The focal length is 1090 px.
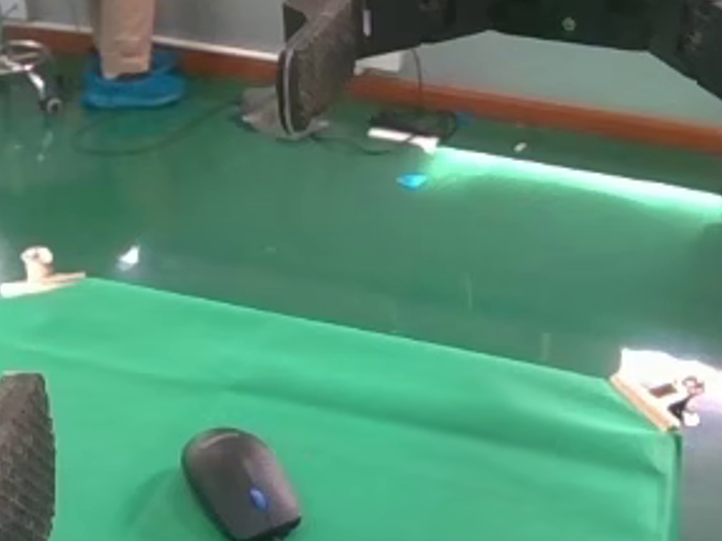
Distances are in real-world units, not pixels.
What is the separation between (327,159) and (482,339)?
961 mm

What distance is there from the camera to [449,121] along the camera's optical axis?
3.358 meters

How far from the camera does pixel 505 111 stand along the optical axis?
3385 millimetres

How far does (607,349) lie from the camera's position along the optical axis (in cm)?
231.0

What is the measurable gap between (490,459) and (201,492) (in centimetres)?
21.2

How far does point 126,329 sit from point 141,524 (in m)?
0.239

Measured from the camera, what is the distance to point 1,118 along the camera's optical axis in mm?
3260

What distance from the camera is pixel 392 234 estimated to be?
8.947ft

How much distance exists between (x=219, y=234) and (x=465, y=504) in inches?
79.52

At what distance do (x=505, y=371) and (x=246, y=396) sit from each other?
20.9 cm

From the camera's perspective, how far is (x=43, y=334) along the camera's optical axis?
2.956ft

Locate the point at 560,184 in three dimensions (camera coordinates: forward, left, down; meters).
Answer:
(3.008, -0.540, -0.231)

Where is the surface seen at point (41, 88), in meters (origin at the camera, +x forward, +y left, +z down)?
(3.400, 0.991, -0.558)

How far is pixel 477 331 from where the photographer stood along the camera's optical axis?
2.350m

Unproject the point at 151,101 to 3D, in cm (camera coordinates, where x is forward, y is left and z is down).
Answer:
(341.6, 65.1, -52.0)

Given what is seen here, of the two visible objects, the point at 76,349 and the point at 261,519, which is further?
the point at 76,349

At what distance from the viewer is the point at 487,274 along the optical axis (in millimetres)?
2563

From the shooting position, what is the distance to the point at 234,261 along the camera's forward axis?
2.591 meters

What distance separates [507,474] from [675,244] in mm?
2070
